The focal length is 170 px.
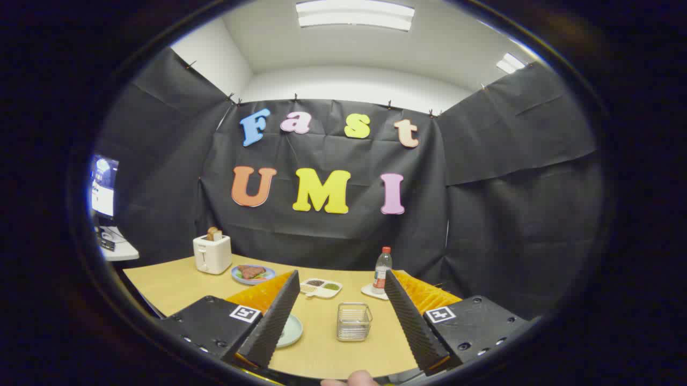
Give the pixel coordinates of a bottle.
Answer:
[382,270]

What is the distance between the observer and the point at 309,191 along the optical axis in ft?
3.555

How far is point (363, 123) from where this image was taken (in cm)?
119.4

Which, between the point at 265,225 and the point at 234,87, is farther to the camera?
the point at 234,87

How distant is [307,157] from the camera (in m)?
1.119

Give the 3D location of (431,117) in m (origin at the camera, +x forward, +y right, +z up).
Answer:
(1.230, 0.724, 0.791)

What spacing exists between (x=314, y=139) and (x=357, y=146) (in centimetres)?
30.9

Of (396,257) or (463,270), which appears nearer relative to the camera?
(463,270)

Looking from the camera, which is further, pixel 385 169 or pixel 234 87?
pixel 234 87

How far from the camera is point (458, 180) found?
3.302 feet

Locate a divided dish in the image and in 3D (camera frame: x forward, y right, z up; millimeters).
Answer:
(321,288), at (587, -106, -414)

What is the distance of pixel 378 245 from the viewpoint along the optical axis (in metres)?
1.064

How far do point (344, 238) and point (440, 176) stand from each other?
2.735 ft

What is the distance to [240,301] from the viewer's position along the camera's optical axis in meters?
0.071

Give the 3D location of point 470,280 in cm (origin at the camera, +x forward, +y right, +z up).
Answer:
(70.0, 72.1, -56.9)

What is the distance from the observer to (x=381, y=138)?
118.2cm

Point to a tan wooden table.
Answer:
(177, 287)

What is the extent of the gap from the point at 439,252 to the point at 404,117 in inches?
48.04

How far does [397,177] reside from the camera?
113.5cm

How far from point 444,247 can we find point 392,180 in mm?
666

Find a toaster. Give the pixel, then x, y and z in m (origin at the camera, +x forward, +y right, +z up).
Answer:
(212, 253), at (0.487, -0.537, -0.261)

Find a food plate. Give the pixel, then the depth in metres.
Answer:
[252, 274], 0.574 metres

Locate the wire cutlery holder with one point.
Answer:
(354, 321)
